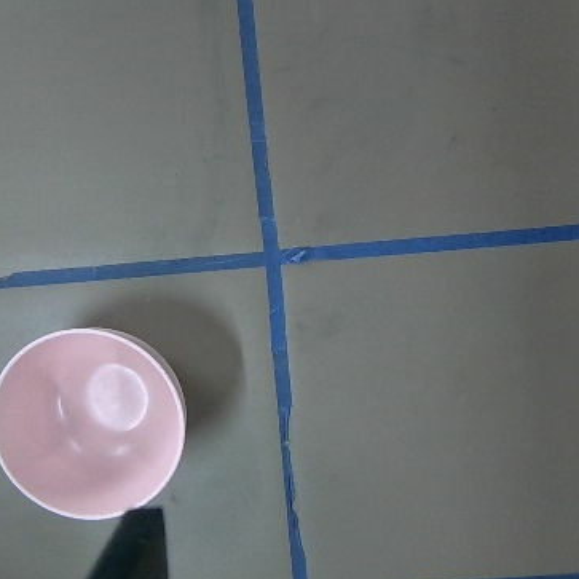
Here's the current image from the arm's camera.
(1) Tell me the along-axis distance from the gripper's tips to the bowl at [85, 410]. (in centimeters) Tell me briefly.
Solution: 33.2 cm from the fingertips.
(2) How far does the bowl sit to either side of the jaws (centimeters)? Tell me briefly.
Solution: It comes to 18.2 cm left.
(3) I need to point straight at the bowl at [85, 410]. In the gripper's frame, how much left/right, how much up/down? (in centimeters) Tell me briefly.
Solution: You'd move 18.2 cm left and 8.3 cm down.
